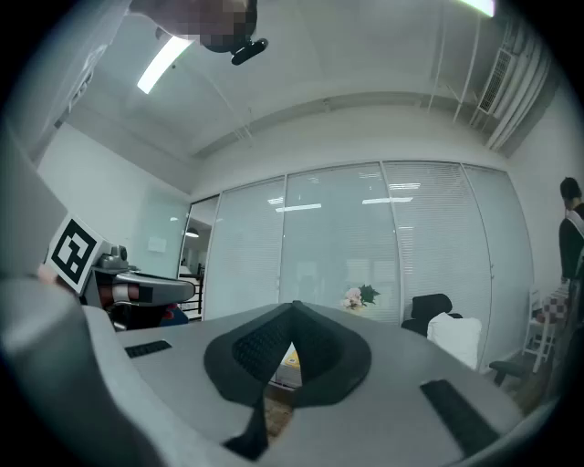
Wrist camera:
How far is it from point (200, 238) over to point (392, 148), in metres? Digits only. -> 3.386
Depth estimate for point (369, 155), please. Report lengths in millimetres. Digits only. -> 1327
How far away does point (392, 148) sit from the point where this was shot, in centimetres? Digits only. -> 125.2
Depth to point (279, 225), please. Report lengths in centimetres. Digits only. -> 144.8
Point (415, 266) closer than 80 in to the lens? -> yep
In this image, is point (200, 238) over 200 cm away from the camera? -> yep
